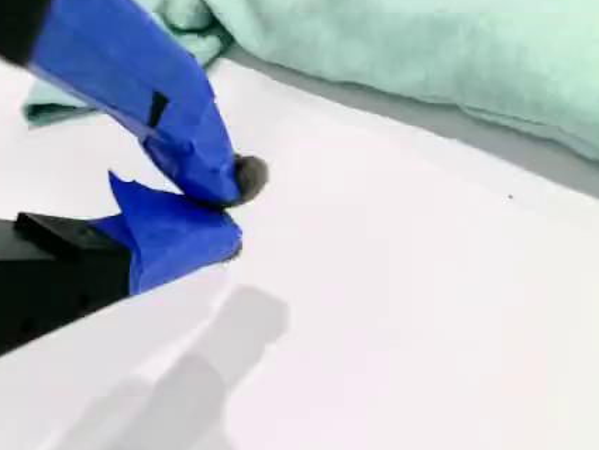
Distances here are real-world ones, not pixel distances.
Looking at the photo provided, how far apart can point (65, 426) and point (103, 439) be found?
0.045ft

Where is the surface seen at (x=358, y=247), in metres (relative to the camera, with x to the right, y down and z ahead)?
(0.015, 0.006, 0.144)

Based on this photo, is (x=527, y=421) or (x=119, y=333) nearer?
(x=527, y=421)

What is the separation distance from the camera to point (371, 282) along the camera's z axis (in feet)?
0.452

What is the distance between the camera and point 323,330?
0.442 ft

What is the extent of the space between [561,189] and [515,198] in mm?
10

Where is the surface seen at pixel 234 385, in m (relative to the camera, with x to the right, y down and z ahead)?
(-0.016, 0.039, 0.133)

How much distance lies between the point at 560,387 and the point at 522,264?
0.029 meters

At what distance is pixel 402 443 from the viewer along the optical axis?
0.115 m

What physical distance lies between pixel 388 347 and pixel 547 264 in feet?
0.130

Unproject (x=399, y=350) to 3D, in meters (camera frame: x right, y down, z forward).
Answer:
(0.023, 0.029, 0.127)

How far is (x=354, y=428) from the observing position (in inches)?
4.72

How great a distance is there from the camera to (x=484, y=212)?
0.456ft

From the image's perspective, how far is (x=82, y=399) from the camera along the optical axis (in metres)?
0.144

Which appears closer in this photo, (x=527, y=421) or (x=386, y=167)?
(x=527, y=421)

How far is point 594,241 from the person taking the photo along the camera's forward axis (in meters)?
0.127

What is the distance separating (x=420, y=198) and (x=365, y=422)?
59 mm

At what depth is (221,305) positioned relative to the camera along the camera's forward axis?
14.7 cm

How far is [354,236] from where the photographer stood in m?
0.147

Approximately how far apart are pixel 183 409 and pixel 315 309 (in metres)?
0.041
